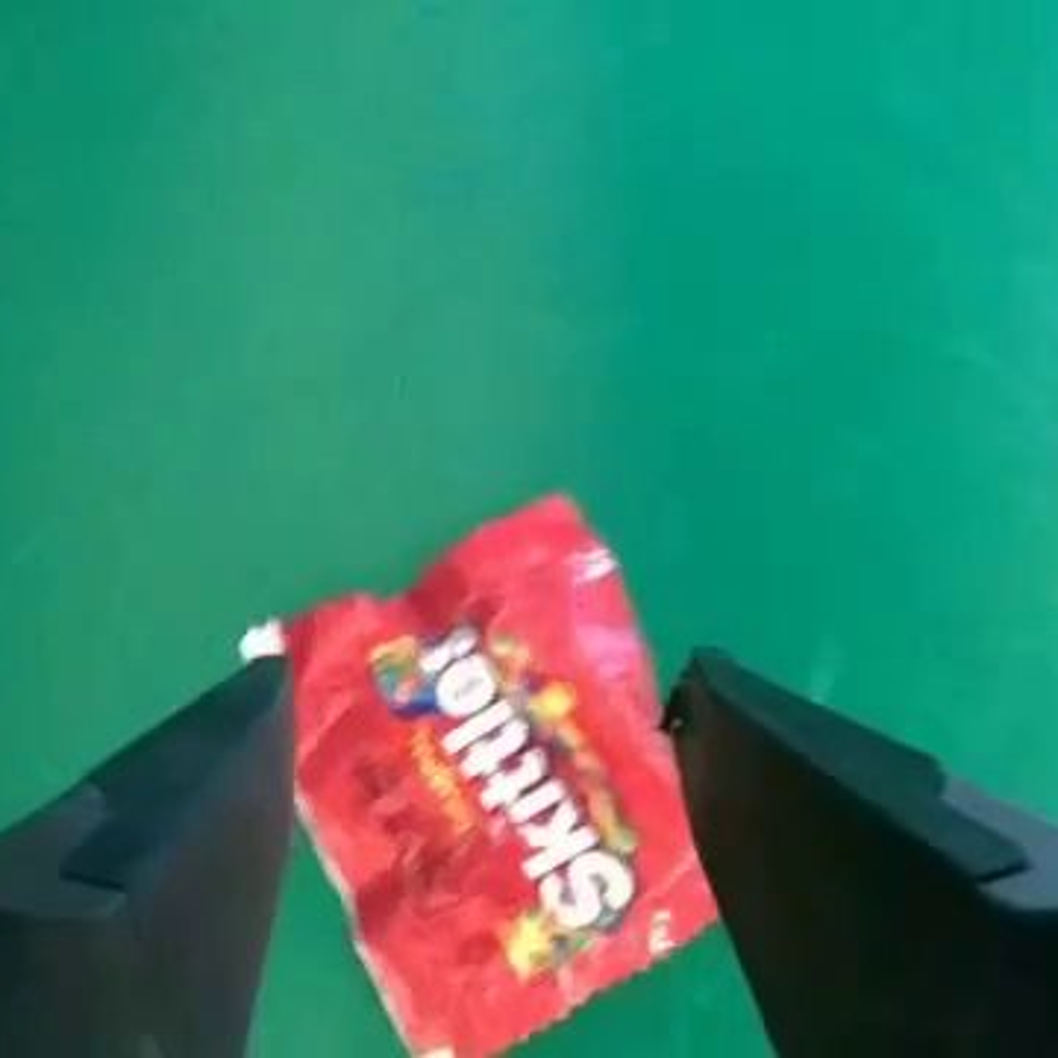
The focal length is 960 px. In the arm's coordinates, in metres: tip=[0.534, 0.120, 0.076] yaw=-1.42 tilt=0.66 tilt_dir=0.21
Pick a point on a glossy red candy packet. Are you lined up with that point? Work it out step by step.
Glossy red candy packet: pixel (489, 792)
Where the gripper would land if lowered vertically: (481, 738)
Error right in the image ≈ 0.001 m
Error up in the image ≈ -0.009 m
Image right, in the arm's axes = (cos(yaw), sin(yaw)) = (cos(-1.42), sin(-1.42)) = (0.150, -0.989)
Image up, in the arm's axes = (-sin(yaw), cos(yaw)) = (0.989, 0.150)
Move = error right × image right + error up × image up = 0.001 × (0.150, -0.989) + (-0.009) × (0.989, 0.150) = (-0.009, -0.002) m
Goal = tip + move = (0.534, 0.120) + (-0.009, -0.002) = (0.525, 0.118) m
Distance to move = √((-0.009)² + (-0.002)²) = 0.009 m
Lined up (within 0.02 m)? 0.009 < 0.02, so yes
